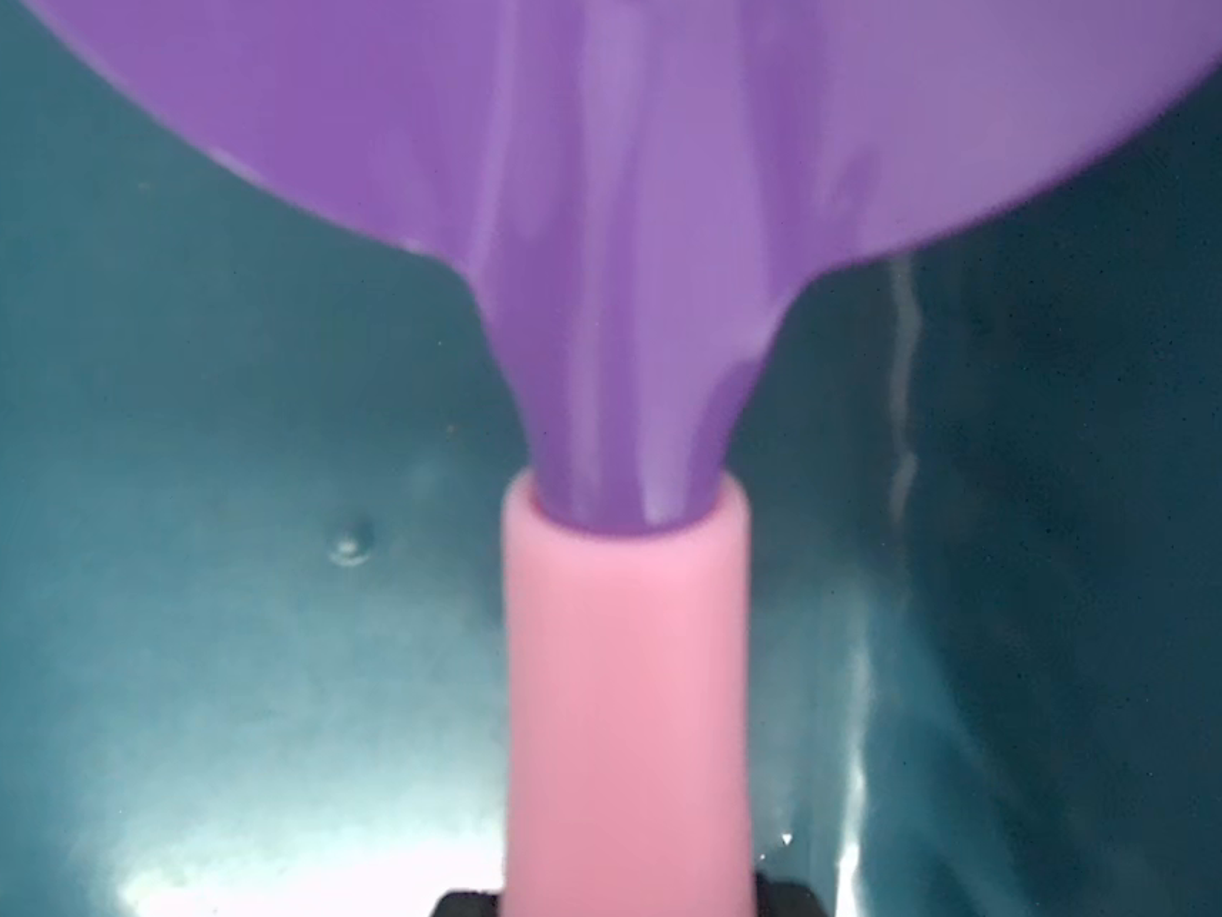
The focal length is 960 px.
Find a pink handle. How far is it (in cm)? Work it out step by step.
Location: (629, 899)
Endpoints: (506, 863), (752, 863)
Span in the image = 752 - 506 = 246 px
True span: about 1.9 cm
Distance = focal length * true span / span in the image = 960 * 1.9 / 246 = 7.4 cm
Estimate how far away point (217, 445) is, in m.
0.12
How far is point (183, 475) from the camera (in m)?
0.12
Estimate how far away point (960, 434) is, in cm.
11.6
